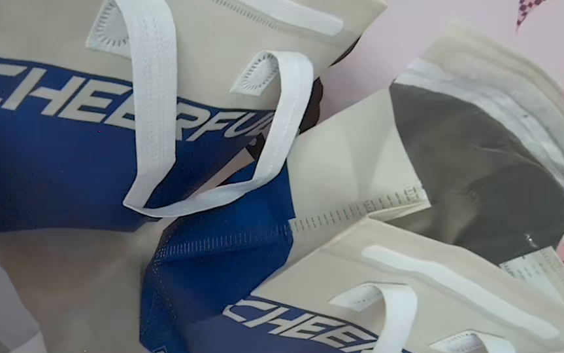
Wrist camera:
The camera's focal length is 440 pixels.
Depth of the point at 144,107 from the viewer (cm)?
Roughly 20.2 centimetres.
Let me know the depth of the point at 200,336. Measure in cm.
The depth is 29.5 centimetres.
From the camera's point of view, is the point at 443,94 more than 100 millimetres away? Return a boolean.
true
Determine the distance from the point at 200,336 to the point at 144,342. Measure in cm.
My estimate is 9.2 centimetres.
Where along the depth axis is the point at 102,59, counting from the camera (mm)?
The camera is 209 millimetres from the point at 102,59.
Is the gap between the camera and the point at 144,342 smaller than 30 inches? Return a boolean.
true
